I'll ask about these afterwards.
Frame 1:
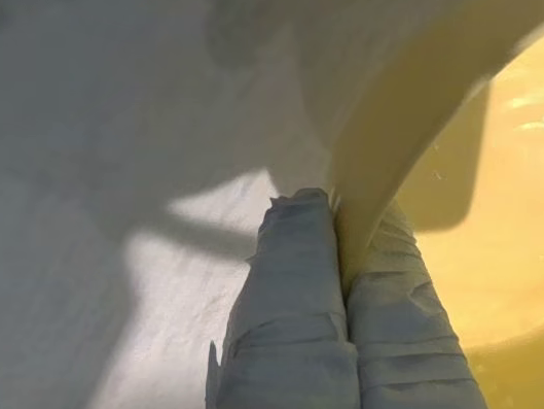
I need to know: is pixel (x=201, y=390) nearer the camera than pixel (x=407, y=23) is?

No

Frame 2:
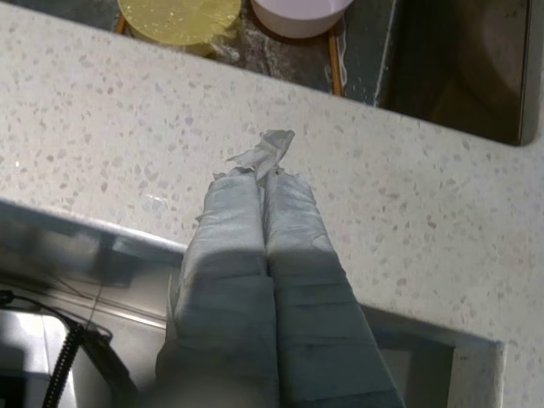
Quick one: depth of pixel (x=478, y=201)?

24.6 cm

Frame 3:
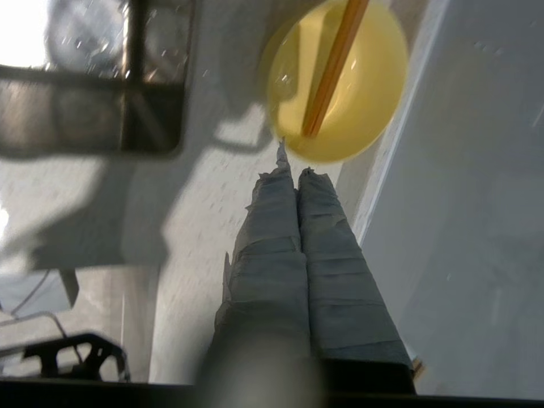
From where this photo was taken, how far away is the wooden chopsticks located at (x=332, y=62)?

27.9 cm

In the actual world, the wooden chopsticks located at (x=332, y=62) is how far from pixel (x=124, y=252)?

23.4 cm

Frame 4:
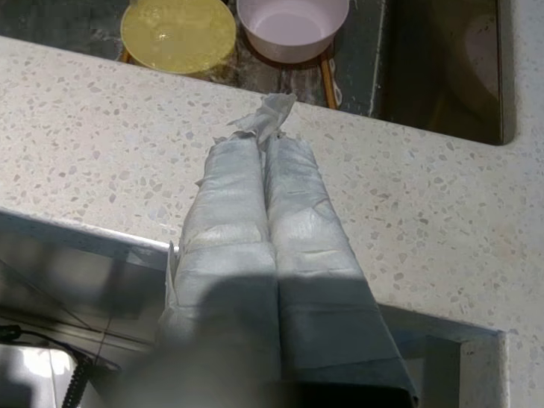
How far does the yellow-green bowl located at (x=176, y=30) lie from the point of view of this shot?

48.7 cm

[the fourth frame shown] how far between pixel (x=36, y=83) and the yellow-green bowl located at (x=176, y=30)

26.9 cm

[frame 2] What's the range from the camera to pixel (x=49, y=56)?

22.4 cm

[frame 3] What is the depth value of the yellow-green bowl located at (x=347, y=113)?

31.9 cm

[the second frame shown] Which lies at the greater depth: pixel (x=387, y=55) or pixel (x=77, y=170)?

Pixel (x=387, y=55)

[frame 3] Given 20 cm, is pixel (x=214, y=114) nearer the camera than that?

No

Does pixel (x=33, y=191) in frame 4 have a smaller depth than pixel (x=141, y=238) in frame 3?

Yes

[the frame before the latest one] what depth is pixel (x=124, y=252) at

31.3 cm

